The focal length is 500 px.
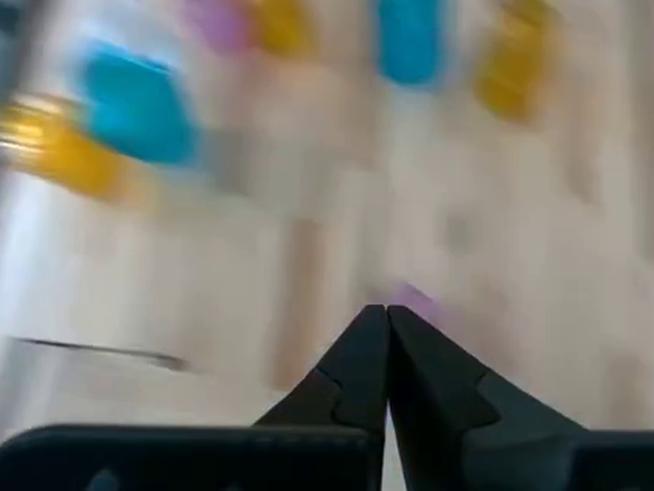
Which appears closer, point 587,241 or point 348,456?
point 348,456

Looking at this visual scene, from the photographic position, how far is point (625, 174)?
1.396ft

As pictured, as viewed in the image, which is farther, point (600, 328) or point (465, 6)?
point (465, 6)

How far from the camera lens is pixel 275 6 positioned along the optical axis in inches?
17.81

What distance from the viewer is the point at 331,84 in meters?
0.495

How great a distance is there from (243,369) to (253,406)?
0.158 meters

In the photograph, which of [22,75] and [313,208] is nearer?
[313,208]

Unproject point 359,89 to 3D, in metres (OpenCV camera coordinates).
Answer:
(0.032, -0.152, 0.488)

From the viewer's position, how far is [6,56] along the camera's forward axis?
55.8cm

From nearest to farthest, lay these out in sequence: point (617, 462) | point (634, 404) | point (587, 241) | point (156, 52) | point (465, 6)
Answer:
point (617, 462)
point (634, 404)
point (587, 241)
point (465, 6)
point (156, 52)

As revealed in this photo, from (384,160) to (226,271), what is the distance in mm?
177

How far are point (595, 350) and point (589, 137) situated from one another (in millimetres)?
188

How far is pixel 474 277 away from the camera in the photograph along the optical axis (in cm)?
42.3

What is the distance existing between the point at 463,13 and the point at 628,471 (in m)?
0.533

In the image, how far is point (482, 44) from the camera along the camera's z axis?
48.0cm

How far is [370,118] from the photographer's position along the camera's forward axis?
1.569 feet

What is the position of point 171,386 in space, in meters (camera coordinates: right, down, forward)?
(-0.088, 0.080, 0.290)

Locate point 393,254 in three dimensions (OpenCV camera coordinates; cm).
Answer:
(5.9, 0.7, 44.0)

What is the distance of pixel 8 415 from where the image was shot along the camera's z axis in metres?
0.455

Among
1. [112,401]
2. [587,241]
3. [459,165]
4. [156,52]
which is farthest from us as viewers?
[156,52]

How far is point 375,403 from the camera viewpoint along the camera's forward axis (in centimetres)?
6.4

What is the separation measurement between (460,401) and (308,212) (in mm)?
403

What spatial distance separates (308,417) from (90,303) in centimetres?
46.5
